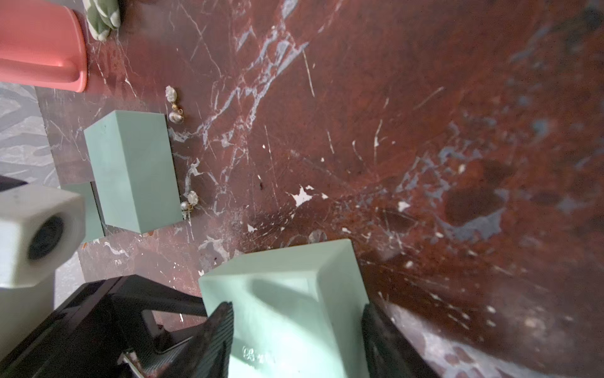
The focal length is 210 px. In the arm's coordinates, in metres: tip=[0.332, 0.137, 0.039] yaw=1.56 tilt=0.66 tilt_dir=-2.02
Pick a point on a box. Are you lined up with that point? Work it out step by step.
Box: at (287, 295)
Spot straight below the gripper: (296, 311)
Gap right in the picture ≈ -0.002 m
Gap up in the picture ≈ 0.010 m
Picture right, in the arm's axes = (cos(yaw), sin(yaw)) = (cos(1.56), sin(1.56)) = (0.011, 1.000)
Picture up, in the arm's axes = (-sin(yaw), cos(yaw)) = (-1.000, 0.011)
Move = gap right × picture right + gap up × picture up = -0.002 × (0.011, 1.000) + 0.010 × (-1.000, 0.011) = (-0.010, -0.002) m
Goal = tip + move = (0.332, 0.137) + (-0.010, -0.002) = (0.322, 0.135) m
Distance to move = √((-0.010)² + (-0.002)²) = 0.010 m
Lined up (within 0.02 m)? 0.010 < 0.02, so yes
